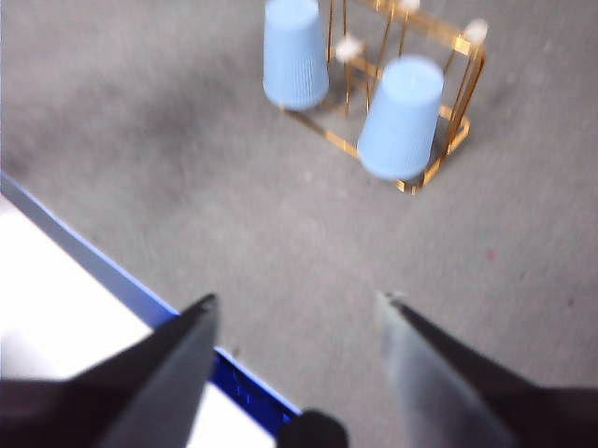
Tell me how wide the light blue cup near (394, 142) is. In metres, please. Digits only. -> 0.065
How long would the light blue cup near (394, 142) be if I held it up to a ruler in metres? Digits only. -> 0.129
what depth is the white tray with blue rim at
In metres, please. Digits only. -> 0.464
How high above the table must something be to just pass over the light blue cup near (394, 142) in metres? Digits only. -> 0.147
